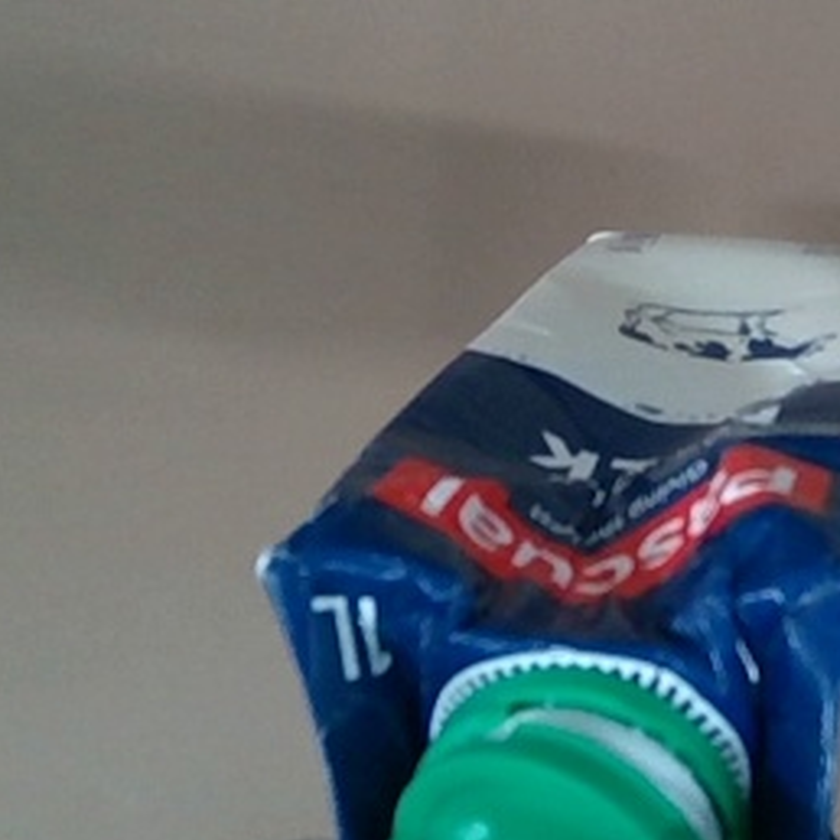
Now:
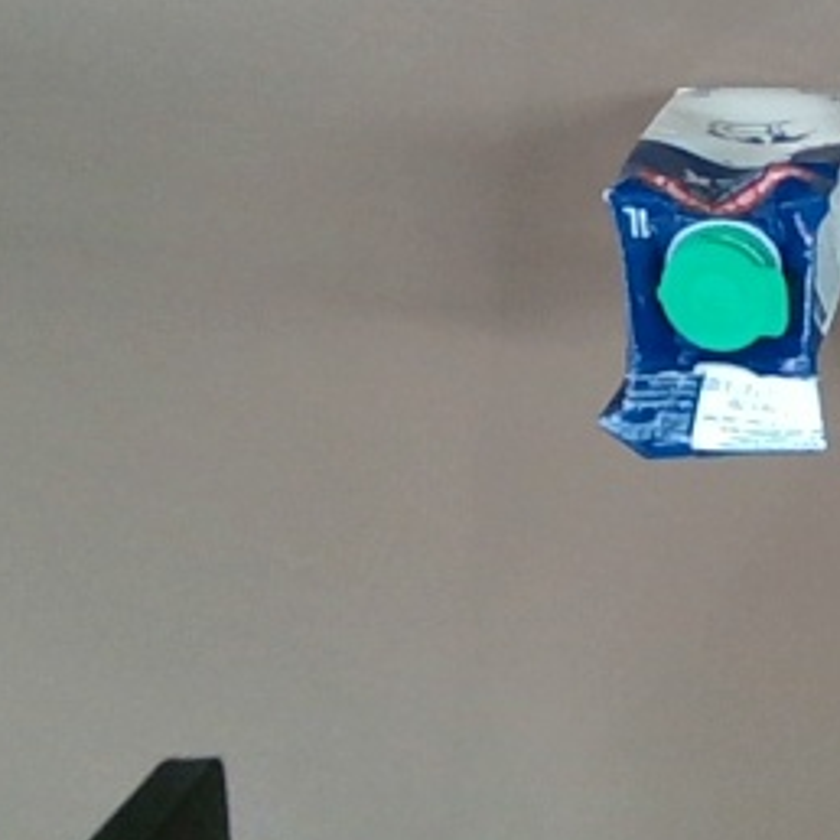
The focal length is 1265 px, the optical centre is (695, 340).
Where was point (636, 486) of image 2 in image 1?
hidden
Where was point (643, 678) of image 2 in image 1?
hidden
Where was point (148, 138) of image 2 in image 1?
out of view
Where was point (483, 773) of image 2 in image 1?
hidden
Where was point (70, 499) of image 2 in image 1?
out of view
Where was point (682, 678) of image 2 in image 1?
hidden
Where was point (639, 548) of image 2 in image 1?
hidden
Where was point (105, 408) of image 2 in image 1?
out of view
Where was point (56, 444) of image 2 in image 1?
out of view
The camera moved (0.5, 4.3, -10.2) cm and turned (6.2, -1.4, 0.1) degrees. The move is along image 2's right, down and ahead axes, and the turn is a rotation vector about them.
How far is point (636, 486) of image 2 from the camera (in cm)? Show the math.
Match in image 1: hidden, so can't triangulate
Depth: about 57.1 cm
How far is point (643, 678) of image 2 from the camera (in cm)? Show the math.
Match in image 1: hidden, so can't triangulate
Depth: about 60.5 cm
